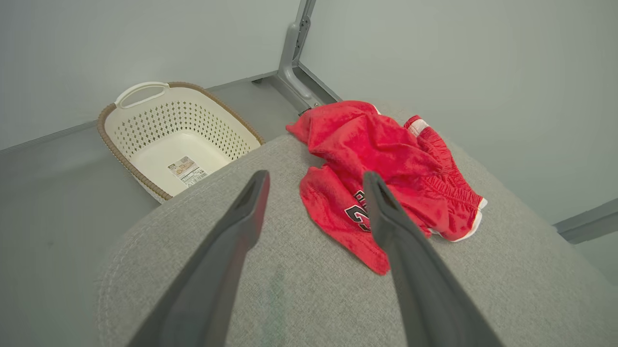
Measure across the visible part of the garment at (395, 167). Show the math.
Actual size ≈ 16.1 cm
Edge pixels: (317, 224), (439, 136)
Apparent size = sqrt((439 - 317)^2 + (224 - 136)^2) = 150 px
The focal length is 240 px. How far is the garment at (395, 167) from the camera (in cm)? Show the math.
Distance from the camera = focal length * actual size / apparent size = 240 * 16.1 / 150 = 25.8 cm
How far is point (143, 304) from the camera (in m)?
0.17
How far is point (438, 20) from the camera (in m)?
0.58
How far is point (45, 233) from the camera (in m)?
0.43
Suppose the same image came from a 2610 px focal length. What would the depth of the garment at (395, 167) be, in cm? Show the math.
Distance from the camera = focal length * actual size / apparent size = 2610 * 16.1 / 150 = 280.1 cm
